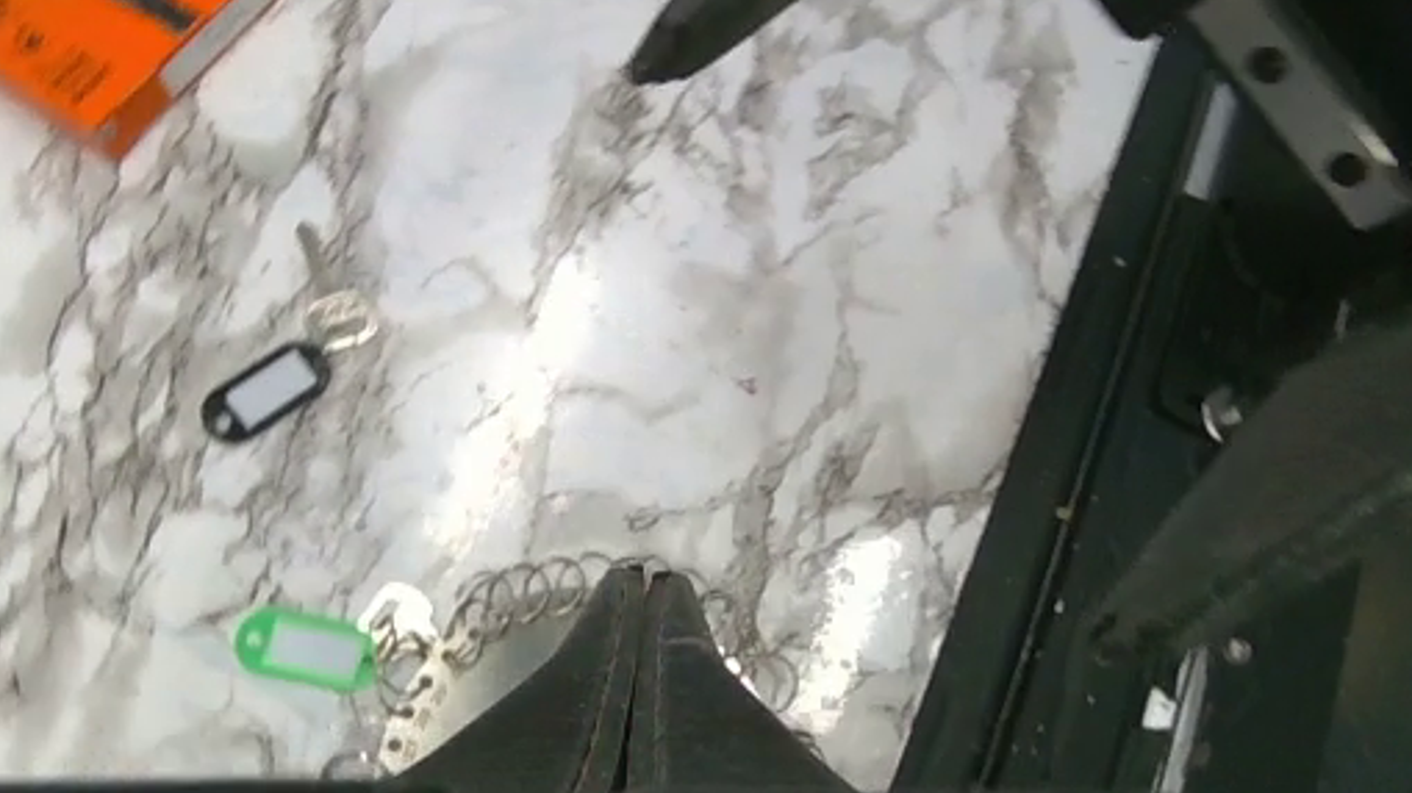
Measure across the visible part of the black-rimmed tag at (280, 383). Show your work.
Actual size ≈ 4.9 cm
Edge pixels: (209, 428), (326, 355)
Size in pixels = √((326 - 209)² + (428 - 355)²) = 138 px
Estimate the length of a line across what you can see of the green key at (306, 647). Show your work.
Actual size ≈ 4.7 cm
Edge pixels: (238, 633), (374, 662)
Size in pixels = √((374 - 238)² + (662 - 633)²) = 139 px
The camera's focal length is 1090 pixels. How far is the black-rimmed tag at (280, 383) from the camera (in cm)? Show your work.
Depth = focal length · actual size / size in pixels = 1090 · 4.9 / 138 = 38.7 cm
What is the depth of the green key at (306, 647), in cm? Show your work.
Depth = focal length · actual size / size in pixels = 1090 · 4.7 / 139 = 36.9 cm
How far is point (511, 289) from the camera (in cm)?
42.2
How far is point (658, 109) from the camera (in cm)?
45.5
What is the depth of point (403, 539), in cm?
38.9
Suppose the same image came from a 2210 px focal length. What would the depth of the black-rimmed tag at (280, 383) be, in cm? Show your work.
Depth = focal length · actual size / size in pixels = 2210 · 4.9 / 138 = 78.5 cm
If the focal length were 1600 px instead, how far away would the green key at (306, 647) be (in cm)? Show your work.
Depth = focal length · actual size / size in pixels = 1600 · 4.7 / 139 = 54.1 cm
